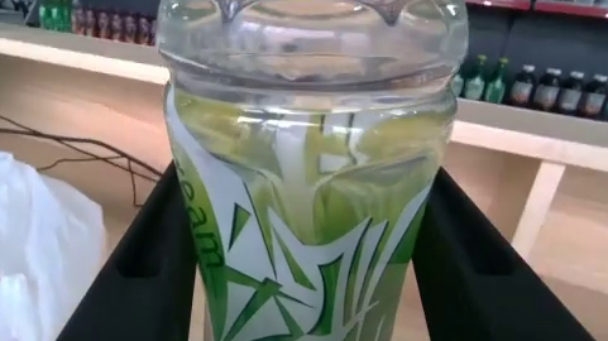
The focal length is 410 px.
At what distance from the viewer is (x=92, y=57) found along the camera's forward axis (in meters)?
0.468

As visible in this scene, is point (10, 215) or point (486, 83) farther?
point (486, 83)

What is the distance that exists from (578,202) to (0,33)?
73.5 cm

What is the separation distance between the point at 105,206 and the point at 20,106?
288 mm

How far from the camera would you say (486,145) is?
37.9cm

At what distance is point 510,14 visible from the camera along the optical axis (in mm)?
1818

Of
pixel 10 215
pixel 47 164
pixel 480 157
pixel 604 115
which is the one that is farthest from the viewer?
pixel 604 115

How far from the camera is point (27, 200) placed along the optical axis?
0.335 meters

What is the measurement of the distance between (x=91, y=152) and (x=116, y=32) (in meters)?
1.450

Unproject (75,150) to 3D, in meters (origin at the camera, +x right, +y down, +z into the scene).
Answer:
(-0.339, -0.029, 0.583)

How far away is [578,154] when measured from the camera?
36.2 cm

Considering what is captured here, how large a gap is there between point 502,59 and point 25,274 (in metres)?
1.942

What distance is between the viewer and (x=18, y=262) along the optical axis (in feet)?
0.940

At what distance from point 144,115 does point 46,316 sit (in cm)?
36.8

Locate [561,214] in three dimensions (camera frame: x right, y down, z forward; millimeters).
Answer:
(268, 45, 449)

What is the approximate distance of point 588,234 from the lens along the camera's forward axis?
449 mm

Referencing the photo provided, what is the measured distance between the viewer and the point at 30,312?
0.248 meters

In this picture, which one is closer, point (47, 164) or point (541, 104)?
point (47, 164)

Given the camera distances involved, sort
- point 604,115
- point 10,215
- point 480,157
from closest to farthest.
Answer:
point 10,215, point 480,157, point 604,115

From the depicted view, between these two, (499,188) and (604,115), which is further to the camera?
(604,115)

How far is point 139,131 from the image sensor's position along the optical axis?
22.70 inches

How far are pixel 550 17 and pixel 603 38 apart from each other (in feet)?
0.723

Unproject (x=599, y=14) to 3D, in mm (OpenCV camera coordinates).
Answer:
(1141, -605, 1670)
